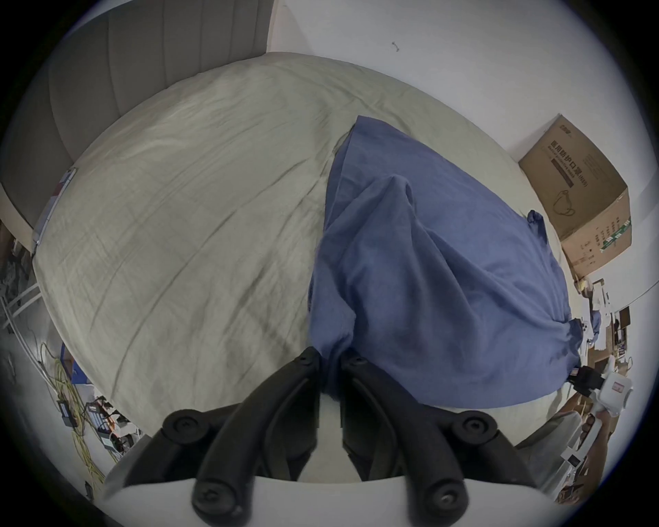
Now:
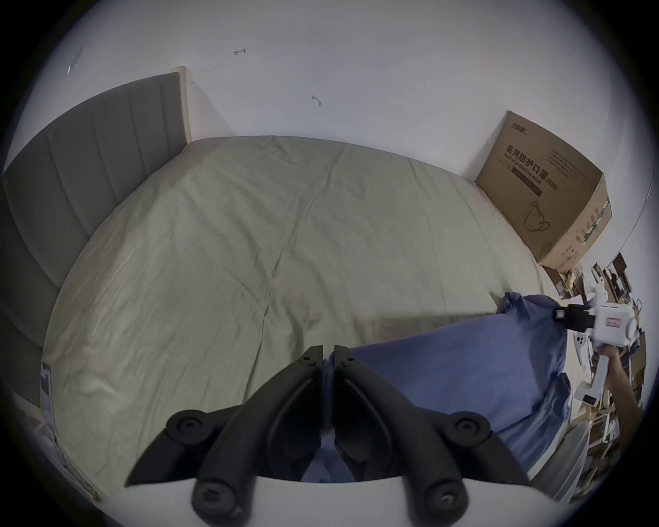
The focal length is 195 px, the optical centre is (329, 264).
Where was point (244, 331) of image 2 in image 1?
[342, 121]
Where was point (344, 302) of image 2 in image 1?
[417, 140]
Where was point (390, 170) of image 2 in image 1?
[448, 113]
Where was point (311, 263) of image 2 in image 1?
[393, 117]
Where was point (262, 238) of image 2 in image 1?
[355, 96]
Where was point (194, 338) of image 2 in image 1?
[295, 114]
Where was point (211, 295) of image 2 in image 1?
[313, 103]
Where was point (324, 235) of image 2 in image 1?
[401, 112]
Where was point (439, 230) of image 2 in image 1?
[483, 156]
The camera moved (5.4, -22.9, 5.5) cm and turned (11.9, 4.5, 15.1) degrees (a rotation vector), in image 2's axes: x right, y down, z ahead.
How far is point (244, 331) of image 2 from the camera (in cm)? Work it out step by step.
Same point in image 1: (342, 121)
Lens distortion: too large to triangulate
Estimated depth ~ 21.1 cm
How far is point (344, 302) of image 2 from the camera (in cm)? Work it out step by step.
Same point in image 1: (417, 140)
Lens distortion: too large to triangulate
Estimated depth ~ 25.9 cm
